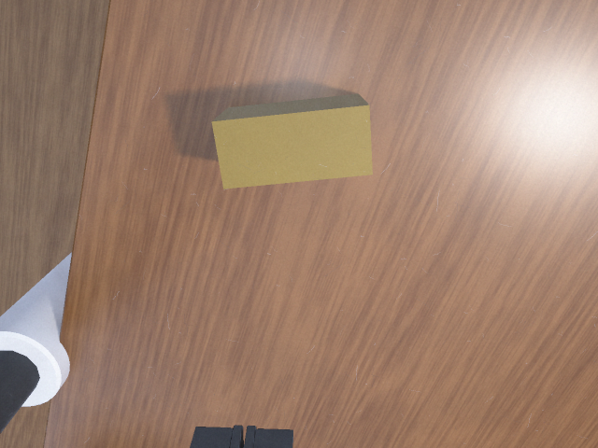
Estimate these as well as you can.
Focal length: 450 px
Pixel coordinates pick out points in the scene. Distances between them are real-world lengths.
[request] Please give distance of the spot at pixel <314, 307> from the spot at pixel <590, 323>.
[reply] Around 25.8cm.
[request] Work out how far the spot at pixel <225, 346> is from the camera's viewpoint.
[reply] Approximately 43.9cm.
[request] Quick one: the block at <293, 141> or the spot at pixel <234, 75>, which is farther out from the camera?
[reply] That's the spot at pixel <234, 75>.
